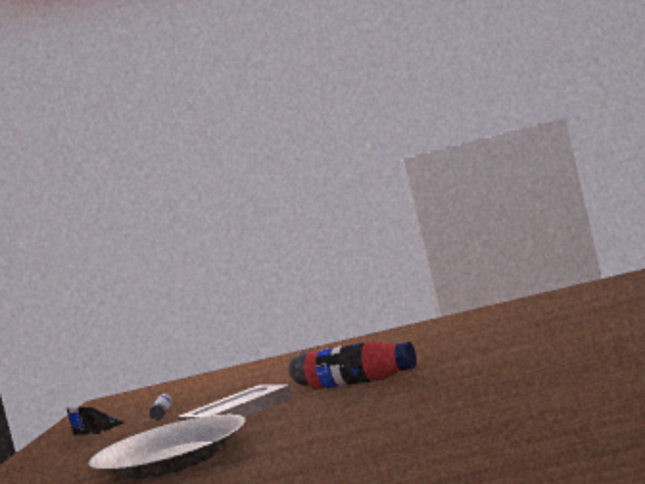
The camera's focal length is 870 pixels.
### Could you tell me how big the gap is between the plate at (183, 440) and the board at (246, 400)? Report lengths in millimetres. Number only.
19

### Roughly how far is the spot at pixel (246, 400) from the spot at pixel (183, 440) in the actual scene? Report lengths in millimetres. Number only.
106

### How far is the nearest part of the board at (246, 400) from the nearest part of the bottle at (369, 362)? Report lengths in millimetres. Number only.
21

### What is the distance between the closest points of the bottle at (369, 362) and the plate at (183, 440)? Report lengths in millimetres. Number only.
135

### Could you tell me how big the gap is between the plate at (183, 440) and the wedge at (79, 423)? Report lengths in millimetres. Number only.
189

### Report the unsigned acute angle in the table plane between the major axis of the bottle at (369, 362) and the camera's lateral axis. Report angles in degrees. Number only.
25

